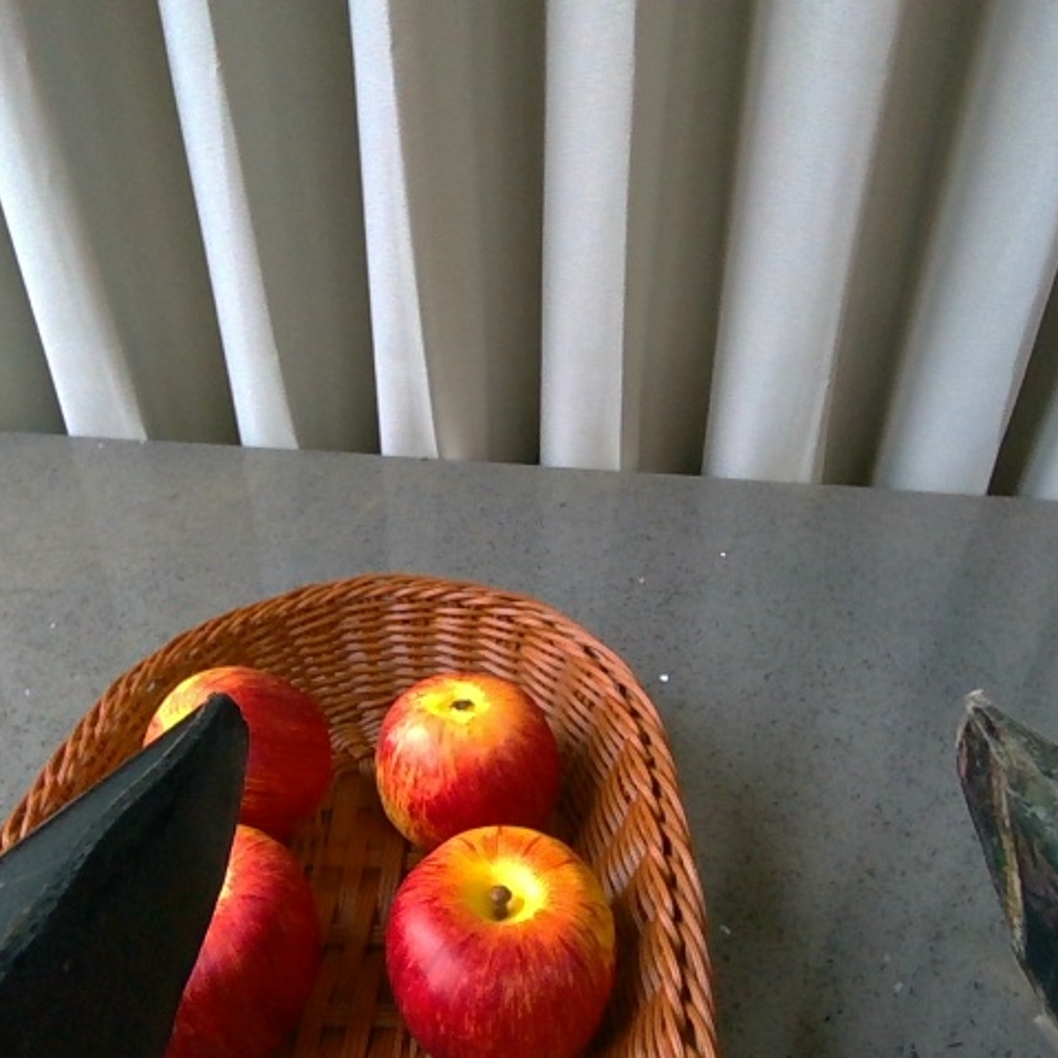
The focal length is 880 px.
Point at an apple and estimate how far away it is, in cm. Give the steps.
Pixel: (499, 937)
Endpoints: (386, 942), (613, 942)
Span in pixels = 613 − 386 = 227 px
Physical span ≈ 6.7 cm
Depth = focal length × physical span / span in pixels = 880 × 6.7 / 227 = 26.0 cm
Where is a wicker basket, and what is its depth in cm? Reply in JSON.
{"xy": [351, 640], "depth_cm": 42.7}
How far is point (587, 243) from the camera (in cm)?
57.7
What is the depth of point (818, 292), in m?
0.574
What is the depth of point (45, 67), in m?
0.562
